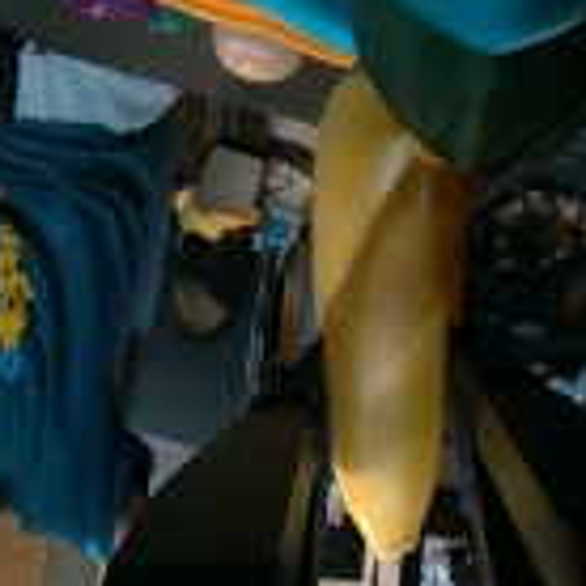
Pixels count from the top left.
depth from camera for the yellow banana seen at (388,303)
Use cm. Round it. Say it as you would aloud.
Twelve centimetres.
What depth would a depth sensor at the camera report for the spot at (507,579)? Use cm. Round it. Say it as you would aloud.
Eleven centimetres.
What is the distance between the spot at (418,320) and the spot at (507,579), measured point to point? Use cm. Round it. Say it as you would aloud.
Four centimetres.
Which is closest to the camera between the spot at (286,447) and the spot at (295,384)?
The spot at (286,447).
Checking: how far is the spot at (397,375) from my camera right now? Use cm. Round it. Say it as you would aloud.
Thirteen centimetres.
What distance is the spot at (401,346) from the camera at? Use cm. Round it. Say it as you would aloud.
Thirteen centimetres.
